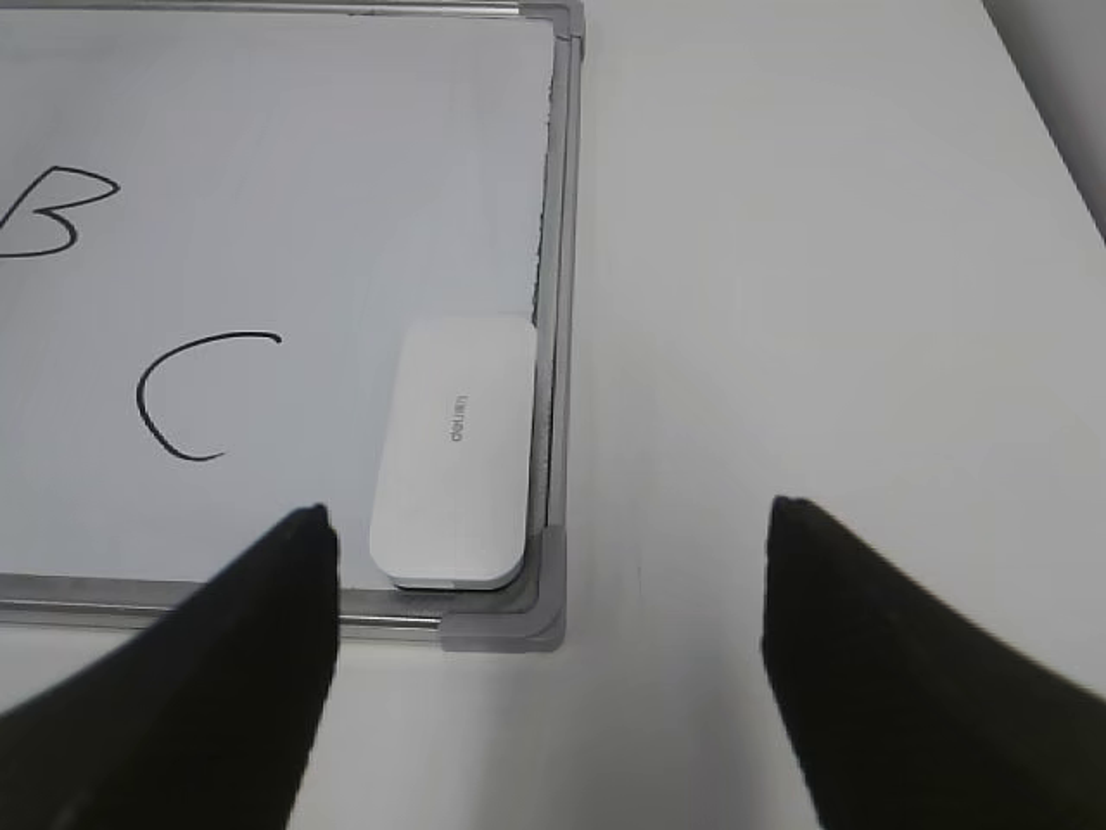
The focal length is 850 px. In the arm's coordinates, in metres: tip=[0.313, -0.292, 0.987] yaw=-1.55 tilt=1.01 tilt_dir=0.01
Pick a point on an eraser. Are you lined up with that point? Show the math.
Eraser: at (453, 453)
Going straight down, the gripper lands at: (528, 788)
Offset right in the image ≈ -0.033 m
Offset up in the image ≈ 0.134 m
Image right, in the arm's axes = (cos(yaw), sin(yaw)) = (cos(-1.55), sin(-1.55)) = (0.021, -1.000)
Image up, in the arm's axes = (-sin(yaw), cos(yaw)) = (1.000, 0.021)
Move = offset right × image right + offset up × image up = -0.033 × (0.021, -1.000) + 0.134 × (1.000, 0.021) = (0.133, 0.036) m
New position = tip + move = (0.313, -0.292) + (0.133, 0.036) = (0.446, -0.256) m
Length of the move = √(0.133² + 0.036²) = 0.138 m
Lined up (within 0.02 m)? 0.138 ≥ 0.02, so no
